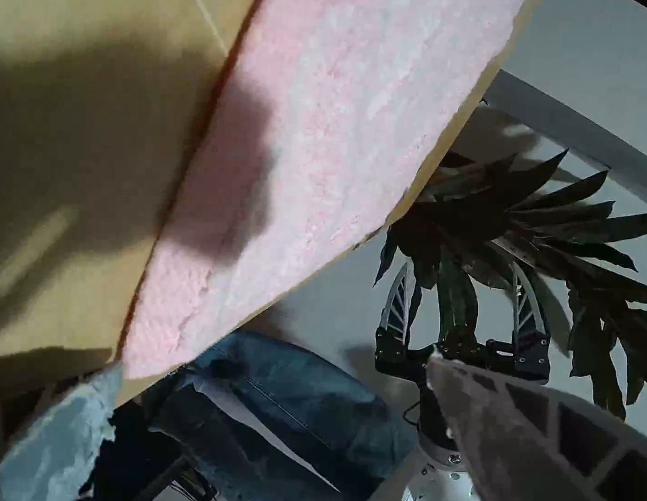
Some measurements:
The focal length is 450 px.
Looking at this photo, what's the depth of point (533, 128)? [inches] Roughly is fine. 49
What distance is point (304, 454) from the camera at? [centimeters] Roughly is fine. 91
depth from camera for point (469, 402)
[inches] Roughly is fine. 4
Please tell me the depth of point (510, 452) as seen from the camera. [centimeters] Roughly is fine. 8
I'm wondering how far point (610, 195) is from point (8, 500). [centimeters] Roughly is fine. 142
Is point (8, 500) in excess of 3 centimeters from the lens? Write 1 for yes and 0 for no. 1
